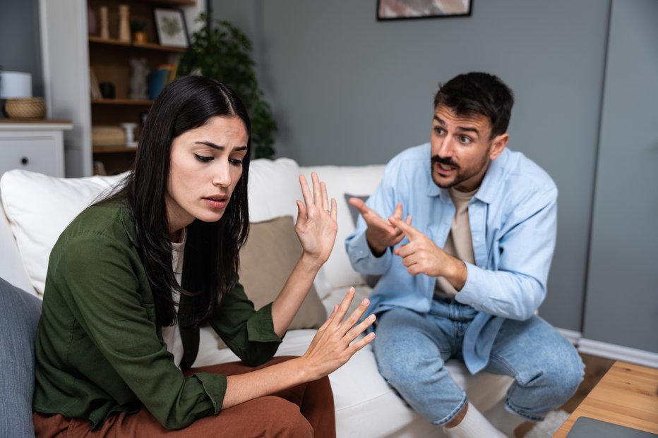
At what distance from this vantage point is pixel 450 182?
175 cm

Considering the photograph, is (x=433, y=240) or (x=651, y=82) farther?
(x=651, y=82)

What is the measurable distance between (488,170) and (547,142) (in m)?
1.30

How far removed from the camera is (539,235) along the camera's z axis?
1726mm

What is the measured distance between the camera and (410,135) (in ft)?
11.2

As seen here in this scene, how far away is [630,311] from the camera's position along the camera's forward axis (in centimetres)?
278

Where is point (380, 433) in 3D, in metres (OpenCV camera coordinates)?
(0.13, 0.55, 1.59)

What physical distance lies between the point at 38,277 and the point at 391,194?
1.02 m

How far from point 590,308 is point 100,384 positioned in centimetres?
240

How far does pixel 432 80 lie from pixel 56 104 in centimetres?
213

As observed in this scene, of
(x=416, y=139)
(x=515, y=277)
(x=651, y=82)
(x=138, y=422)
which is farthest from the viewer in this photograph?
(x=416, y=139)

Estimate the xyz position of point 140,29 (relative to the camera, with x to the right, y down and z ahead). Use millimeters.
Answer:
(-1209, -1211, 3975)

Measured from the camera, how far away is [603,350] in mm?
2855

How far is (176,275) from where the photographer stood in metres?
1.27

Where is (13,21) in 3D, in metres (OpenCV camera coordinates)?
(-1.82, -1.14, 3.58)

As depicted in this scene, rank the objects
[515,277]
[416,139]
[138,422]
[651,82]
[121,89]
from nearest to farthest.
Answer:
[138,422]
[515,277]
[651,82]
[416,139]
[121,89]

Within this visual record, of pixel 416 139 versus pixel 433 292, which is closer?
pixel 433 292

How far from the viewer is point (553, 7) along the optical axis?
2.91m

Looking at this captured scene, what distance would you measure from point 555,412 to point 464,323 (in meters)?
0.76

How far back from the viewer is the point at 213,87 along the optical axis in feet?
3.66

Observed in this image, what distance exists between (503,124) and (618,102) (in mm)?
1219

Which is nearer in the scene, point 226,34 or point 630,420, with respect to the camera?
point 630,420

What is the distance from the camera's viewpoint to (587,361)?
283cm
